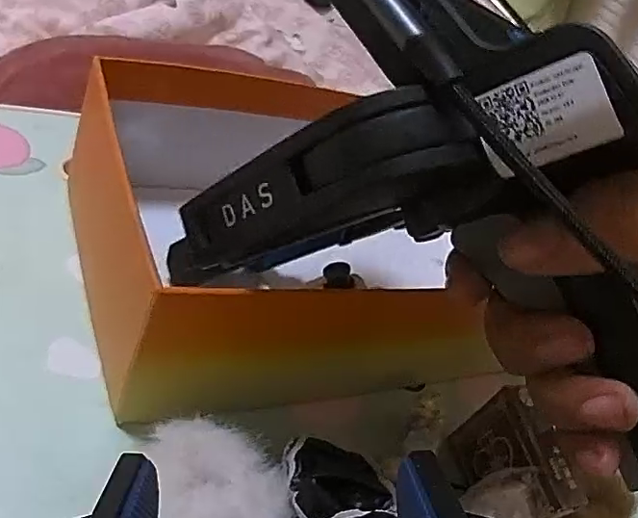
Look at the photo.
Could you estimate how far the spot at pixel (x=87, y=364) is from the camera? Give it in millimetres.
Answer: 193mm
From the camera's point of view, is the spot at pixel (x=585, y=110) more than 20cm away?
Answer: no
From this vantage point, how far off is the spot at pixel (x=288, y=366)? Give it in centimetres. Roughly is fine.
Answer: 19cm
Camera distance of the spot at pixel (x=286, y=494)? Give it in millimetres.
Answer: 163mm
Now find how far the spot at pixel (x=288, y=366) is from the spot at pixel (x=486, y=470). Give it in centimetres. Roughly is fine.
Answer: 9cm
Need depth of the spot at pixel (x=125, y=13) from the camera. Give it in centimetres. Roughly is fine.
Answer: 62cm
